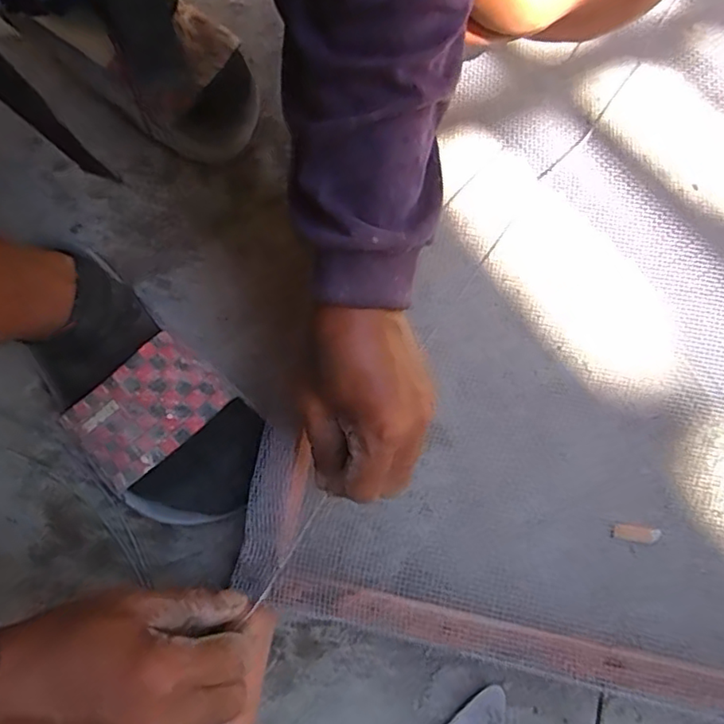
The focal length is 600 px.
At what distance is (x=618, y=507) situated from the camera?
0.436 metres

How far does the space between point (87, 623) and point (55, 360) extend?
0.221 meters

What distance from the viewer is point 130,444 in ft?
1.427

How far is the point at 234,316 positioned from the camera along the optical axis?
1.648 ft

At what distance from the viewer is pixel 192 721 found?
302 millimetres

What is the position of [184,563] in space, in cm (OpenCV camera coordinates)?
(-13.1, 14.9, 44.8)

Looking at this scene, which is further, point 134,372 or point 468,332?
point 468,332

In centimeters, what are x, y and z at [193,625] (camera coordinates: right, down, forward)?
(-9.2, 14.4, 32.9)

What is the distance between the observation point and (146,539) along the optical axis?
17.82 inches

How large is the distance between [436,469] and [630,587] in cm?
15.4

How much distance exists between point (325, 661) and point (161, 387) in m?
0.222

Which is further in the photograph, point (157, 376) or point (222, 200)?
point (222, 200)

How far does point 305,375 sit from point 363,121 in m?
0.139

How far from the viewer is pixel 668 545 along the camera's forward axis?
0.428 metres

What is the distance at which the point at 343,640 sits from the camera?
1.382 feet

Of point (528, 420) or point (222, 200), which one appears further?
point (222, 200)

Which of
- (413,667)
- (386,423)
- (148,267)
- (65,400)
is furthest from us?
(148,267)

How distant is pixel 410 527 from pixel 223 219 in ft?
1.007

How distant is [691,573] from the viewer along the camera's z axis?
42.1 cm

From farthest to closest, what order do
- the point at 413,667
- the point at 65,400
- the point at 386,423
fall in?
1. the point at 65,400
2. the point at 413,667
3. the point at 386,423

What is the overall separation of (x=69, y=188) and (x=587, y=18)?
1.529 feet

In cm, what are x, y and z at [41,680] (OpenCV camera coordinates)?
(-14.8, 14.7, 27.9)

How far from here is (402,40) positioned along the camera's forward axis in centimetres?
27.9
